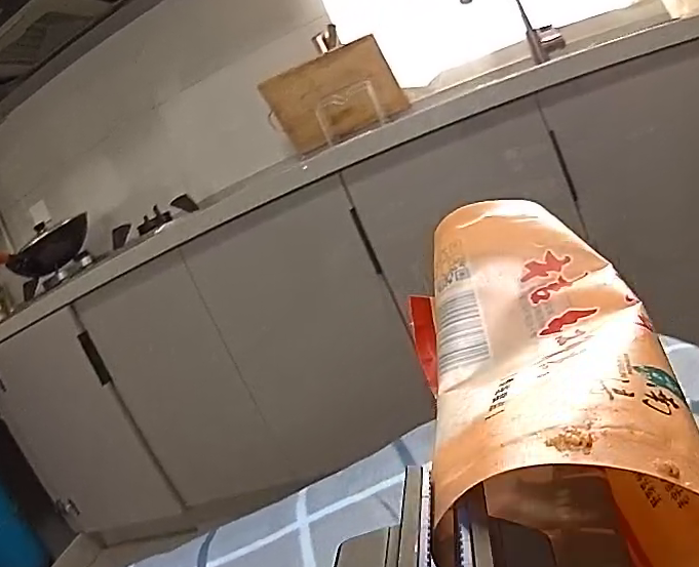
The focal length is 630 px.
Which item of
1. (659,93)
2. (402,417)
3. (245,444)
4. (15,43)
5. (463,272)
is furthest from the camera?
(15,43)

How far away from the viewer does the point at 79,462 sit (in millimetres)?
1736

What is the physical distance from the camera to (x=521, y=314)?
172 mm

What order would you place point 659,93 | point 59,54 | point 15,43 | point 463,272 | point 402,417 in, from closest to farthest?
point 463,272 < point 659,93 < point 402,417 < point 15,43 < point 59,54

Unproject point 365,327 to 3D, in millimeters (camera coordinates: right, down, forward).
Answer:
(36, 96, 1392)

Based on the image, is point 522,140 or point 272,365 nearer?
point 522,140

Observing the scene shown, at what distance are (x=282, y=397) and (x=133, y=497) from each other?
642 mm

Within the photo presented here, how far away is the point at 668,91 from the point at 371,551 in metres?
1.24

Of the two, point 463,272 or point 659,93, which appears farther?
point 659,93

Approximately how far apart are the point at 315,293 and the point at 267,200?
0.23 m

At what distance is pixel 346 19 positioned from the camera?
1.75 meters

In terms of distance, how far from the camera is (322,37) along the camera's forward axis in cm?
167.3

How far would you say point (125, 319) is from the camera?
154.0 cm

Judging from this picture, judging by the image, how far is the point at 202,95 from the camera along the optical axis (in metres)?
1.91

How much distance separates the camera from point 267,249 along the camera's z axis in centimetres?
139.2

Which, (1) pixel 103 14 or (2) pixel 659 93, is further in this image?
(1) pixel 103 14

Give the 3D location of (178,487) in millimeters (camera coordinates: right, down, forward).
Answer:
(-493, 561, 1675)

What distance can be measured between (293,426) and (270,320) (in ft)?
0.90

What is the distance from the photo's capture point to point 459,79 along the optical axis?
171.7 centimetres

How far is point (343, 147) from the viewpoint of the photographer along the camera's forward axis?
127.8 centimetres

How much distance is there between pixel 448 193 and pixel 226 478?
948mm

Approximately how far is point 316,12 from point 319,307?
92.4cm

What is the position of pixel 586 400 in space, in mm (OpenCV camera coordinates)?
(44, 22, 112)
